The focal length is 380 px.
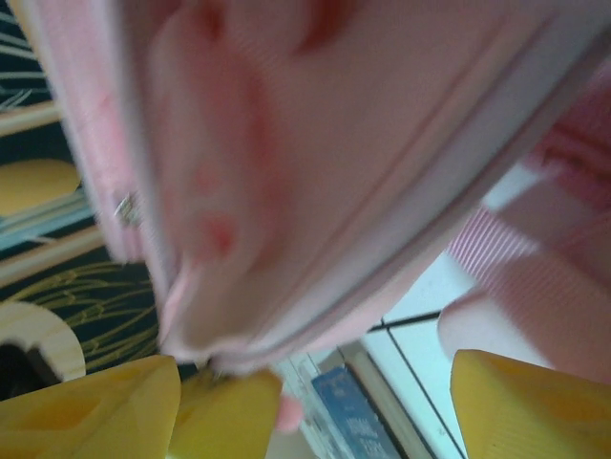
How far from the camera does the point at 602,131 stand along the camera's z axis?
0.086 metres

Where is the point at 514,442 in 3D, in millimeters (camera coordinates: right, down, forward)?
(37, 37, 66)

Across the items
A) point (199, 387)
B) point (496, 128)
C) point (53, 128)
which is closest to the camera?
point (496, 128)

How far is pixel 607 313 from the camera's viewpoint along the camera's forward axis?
0.081 meters

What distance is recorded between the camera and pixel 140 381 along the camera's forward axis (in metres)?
0.076

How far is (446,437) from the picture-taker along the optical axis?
8.68 inches

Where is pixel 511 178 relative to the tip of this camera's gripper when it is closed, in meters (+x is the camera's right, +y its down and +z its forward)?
(0.058, -0.051, 0.016)

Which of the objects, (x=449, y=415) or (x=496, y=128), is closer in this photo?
(x=496, y=128)

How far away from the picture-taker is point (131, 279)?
2.437 feet

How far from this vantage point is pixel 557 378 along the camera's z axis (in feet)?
0.238

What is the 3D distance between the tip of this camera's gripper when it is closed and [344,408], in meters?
0.272

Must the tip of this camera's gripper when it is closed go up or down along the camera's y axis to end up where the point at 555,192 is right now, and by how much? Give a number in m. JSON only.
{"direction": "up", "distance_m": 0.045}

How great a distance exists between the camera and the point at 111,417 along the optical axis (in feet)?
0.212

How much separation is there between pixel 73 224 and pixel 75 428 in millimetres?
798

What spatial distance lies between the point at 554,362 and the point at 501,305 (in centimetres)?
1.8

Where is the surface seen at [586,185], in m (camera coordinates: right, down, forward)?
(0.070, -0.012, 0.092)

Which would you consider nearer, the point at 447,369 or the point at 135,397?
the point at 135,397

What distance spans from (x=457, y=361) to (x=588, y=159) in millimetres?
58

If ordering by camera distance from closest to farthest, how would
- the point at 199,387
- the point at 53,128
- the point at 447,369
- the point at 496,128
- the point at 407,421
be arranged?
the point at 496,128
the point at 199,387
the point at 447,369
the point at 407,421
the point at 53,128

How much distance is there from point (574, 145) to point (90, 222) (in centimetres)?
82.7

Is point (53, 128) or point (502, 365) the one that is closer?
point (502, 365)

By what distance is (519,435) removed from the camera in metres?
0.064

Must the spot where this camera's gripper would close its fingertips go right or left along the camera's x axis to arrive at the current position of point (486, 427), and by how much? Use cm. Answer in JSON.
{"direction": "right", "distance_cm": 3.5}

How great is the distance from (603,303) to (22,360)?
198 mm

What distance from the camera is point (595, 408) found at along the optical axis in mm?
65

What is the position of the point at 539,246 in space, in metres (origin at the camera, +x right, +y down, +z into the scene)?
(0.057, 0.003, 0.092)
